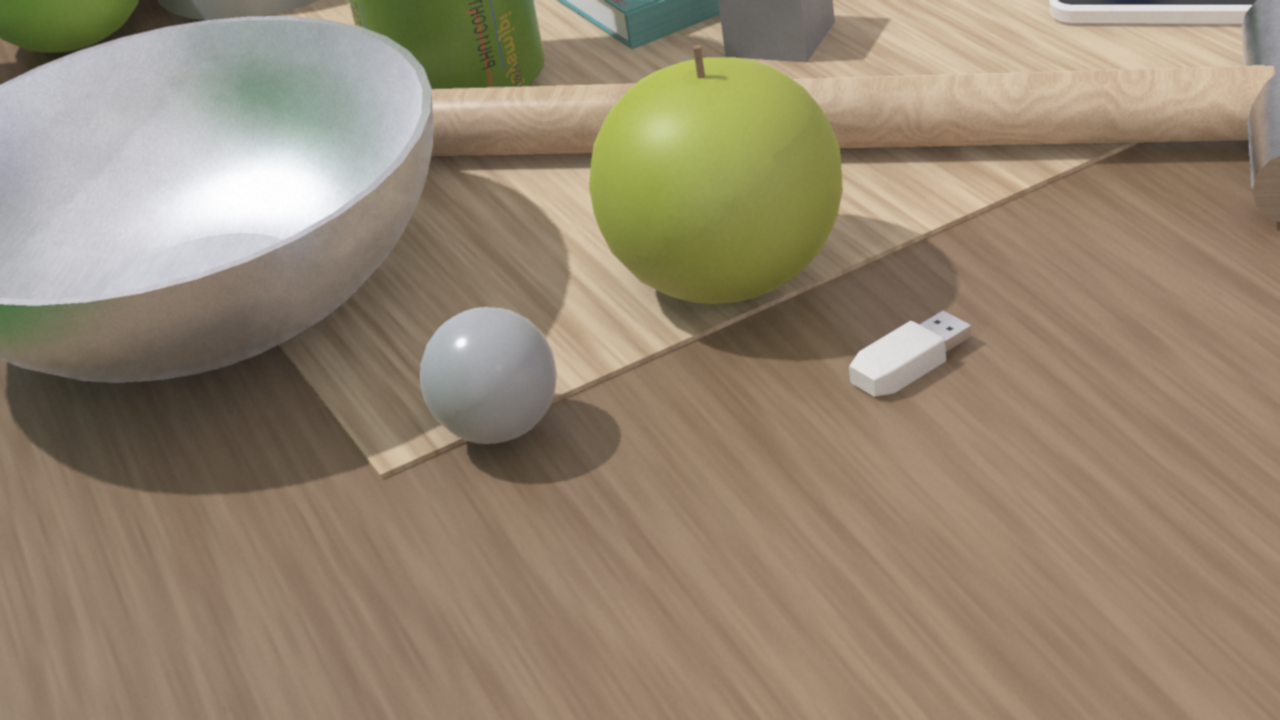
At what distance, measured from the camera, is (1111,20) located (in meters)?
0.746

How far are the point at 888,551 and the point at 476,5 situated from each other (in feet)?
0.988

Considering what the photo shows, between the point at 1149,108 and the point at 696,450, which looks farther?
the point at 1149,108

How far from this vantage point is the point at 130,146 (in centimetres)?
72.3

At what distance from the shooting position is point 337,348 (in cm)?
64.5

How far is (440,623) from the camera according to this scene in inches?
20.97

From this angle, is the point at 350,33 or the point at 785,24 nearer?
the point at 350,33

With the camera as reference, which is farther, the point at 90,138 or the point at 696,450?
the point at 90,138

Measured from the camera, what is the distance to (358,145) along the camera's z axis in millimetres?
704

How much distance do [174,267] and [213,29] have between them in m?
0.091

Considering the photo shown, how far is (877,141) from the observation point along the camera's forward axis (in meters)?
0.688

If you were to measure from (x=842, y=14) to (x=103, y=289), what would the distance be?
12.10 inches

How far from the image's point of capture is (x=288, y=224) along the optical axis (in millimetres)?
705

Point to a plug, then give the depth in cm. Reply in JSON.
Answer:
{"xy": [907, 354], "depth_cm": 58.6}

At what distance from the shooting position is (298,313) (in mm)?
606

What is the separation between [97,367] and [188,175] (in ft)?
0.473

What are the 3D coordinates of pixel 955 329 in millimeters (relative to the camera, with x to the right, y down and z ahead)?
(95, -9, 596)

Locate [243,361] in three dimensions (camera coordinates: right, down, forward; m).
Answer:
(-0.130, 0.000, 0.651)
